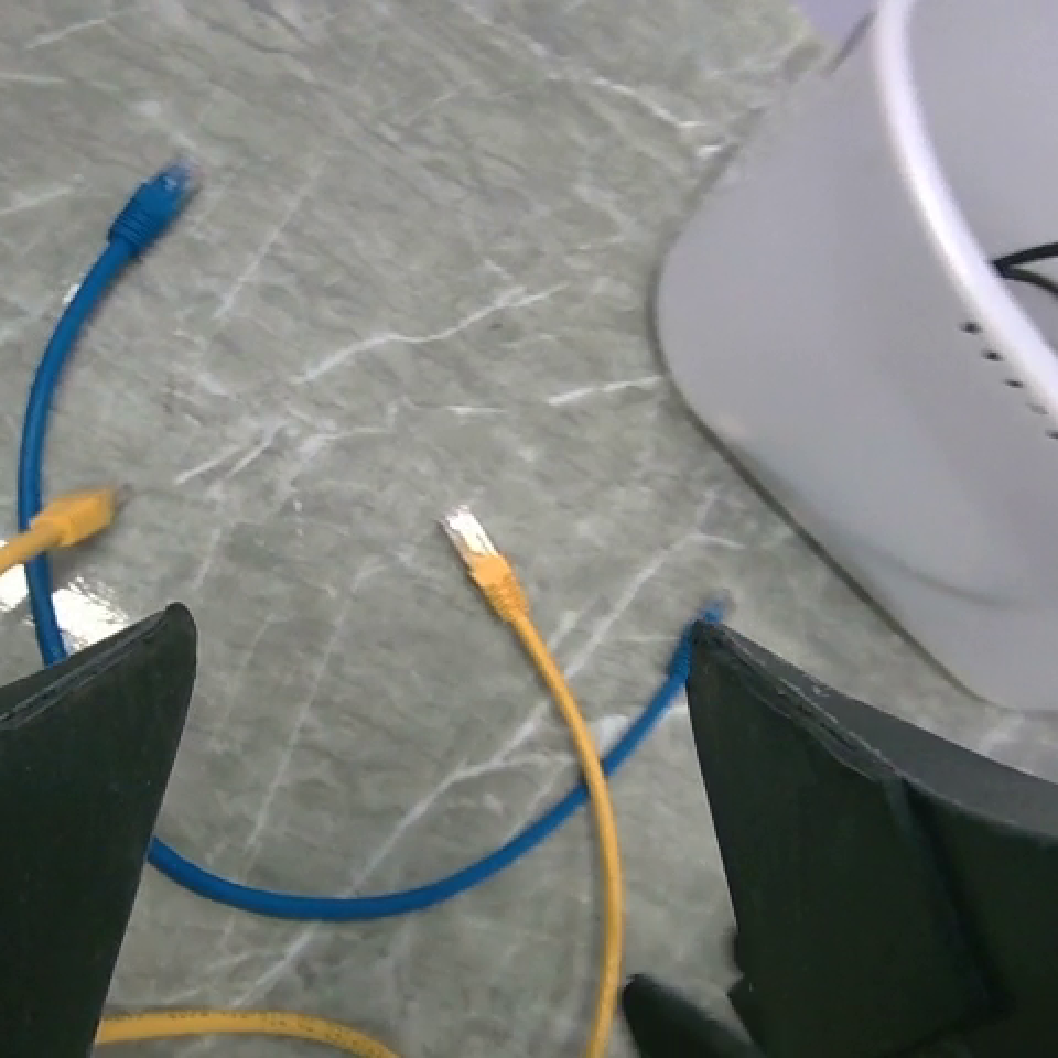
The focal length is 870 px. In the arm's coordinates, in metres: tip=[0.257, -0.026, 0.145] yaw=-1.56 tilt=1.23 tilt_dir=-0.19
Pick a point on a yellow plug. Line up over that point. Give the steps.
Yellow plug: pixel (483, 549)
Going straight down, the gripper lands at: (237, 704)
Error right in the image ≈ 0.083 m
Error up in the image ≈ 0.059 m
Image right, in the arm's axes = (cos(yaw), sin(yaw)) = (cos(-1.56), sin(-1.56)) = (0.011, -1.000)
Image up, in the arm's axes = (-sin(yaw), cos(yaw)) = (1.000, 0.011)
Move = error right × image right + error up × image up = 0.083 × (0.011, -1.000) + 0.059 × (1.000, 0.011) = (0.060, -0.082) m
New position = tip + move = (0.257, -0.026) + (0.060, -0.082) = (0.317, -0.108) m
Distance to move = √(0.060² + (-0.082)²) = 0.102 m
Already lined up (within 0.02 m)? 0.102 ≥ 0.02, so no
